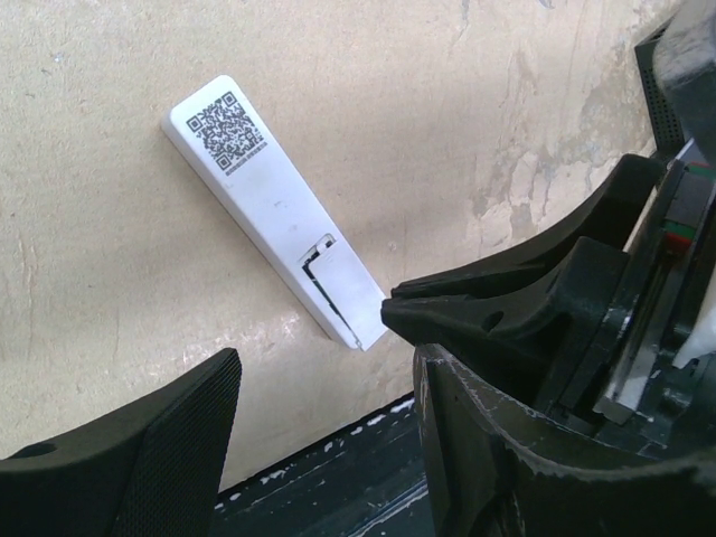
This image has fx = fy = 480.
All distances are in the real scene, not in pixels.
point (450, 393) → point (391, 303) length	3.7 inches
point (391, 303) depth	8.3 inches
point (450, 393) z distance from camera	4.7 inches
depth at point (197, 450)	4.2 inches
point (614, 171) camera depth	5.1 inches
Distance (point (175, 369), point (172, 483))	5.7 inches
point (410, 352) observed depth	12.2 inches
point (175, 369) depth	9.0 inches
